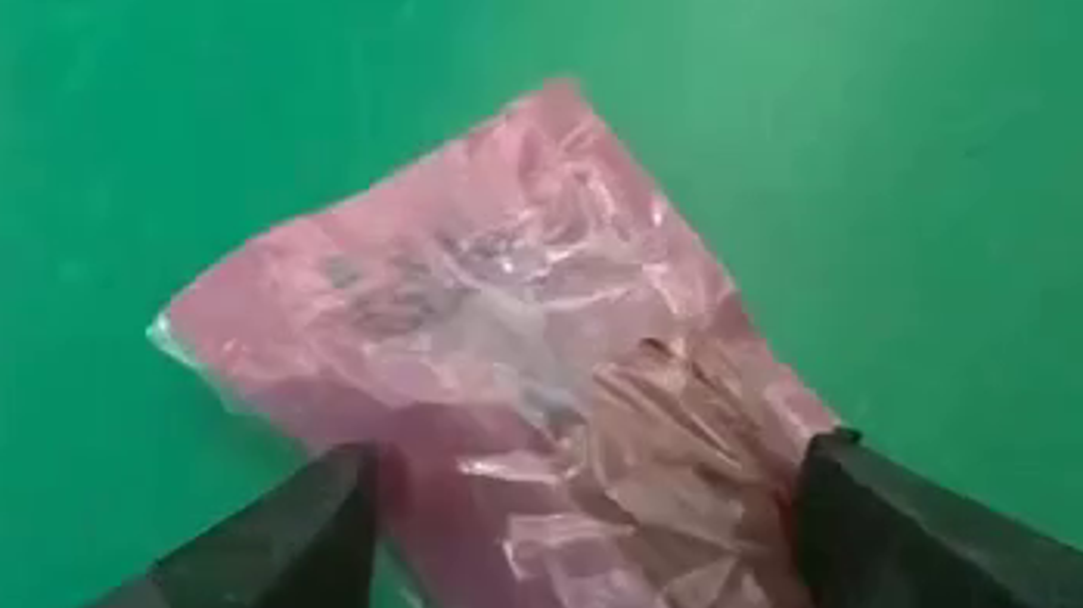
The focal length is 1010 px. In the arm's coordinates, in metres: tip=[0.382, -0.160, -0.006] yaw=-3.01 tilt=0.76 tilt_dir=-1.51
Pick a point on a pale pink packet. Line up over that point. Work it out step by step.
Pale pink packet: pixel (572, 442)
Where the gripper would land: (595, 485)
Offset right in the picture ≈ -0.003 m
Offset up in the picture ≈ 0.003 m
Picture right, in the arm's axes = (cos(yaw), sin(yaw)) = (cos(-3.01), sin(-3.01)) = (-0.991, -0.131)
Picture up, in the arm's axes = (-sin(yaw), cos(yaw)) = (0.131, -0.991)
Move = offset right × picture right + offset up × picture up = -0.003 × (-0.991, -0.131) + 0.003 × (0.131, -0.991) = (0.003, -0.003) m
Target = tip + move = (0.382, -0.160) + (0.003, -0.003) = (0.385, -0.163) m
Length of the move = √(0.003² + (-0.003)²) = 0.004 m
Lined up before moving (within 0.02 m)? 0.004 < 0.02, so yes
